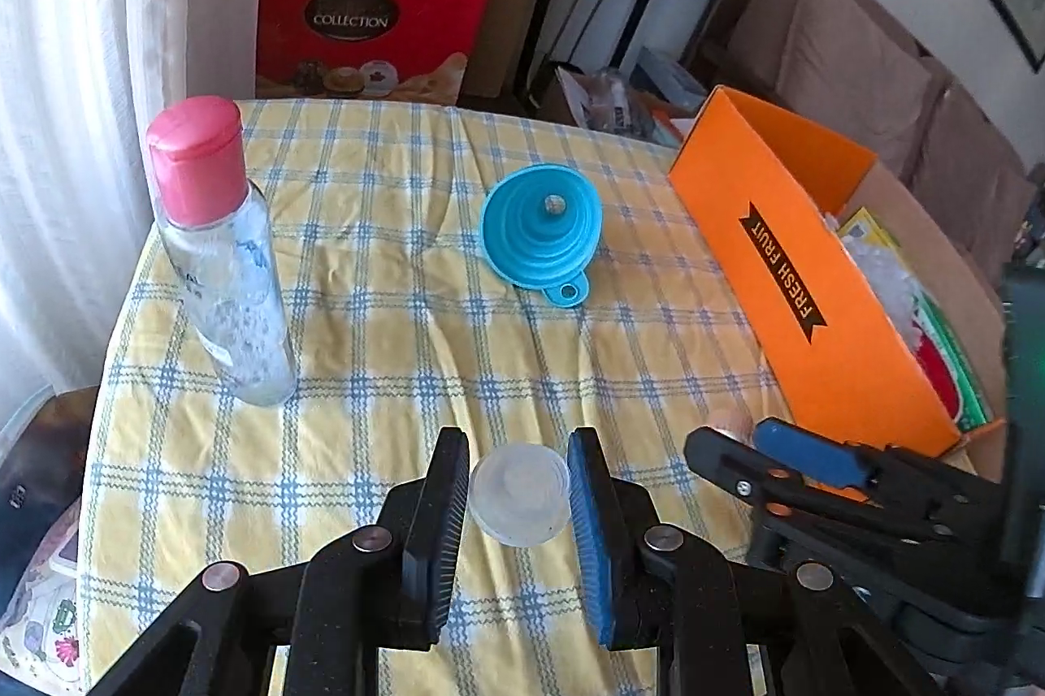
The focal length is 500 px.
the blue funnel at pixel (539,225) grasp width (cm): 6
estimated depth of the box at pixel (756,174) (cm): 28
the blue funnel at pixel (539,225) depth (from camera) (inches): 12
